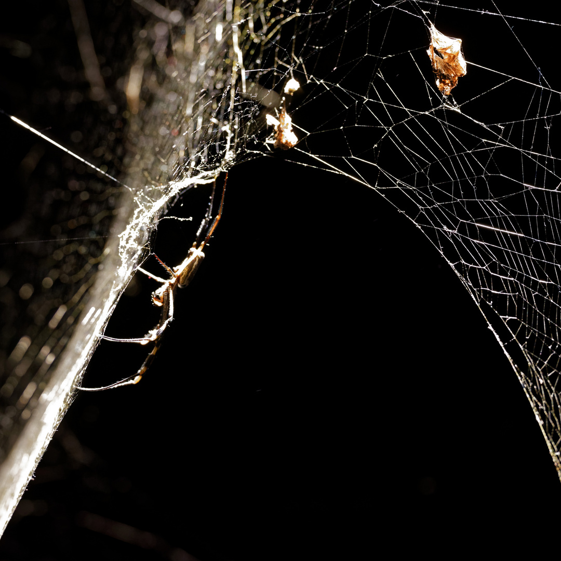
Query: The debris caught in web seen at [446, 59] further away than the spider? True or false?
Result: false
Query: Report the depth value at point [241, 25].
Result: around 14.7 cm
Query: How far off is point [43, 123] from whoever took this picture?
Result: around 20.0 cm
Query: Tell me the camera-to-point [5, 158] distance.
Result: around 22.2 cm
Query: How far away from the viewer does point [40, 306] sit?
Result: around 22.2 cm
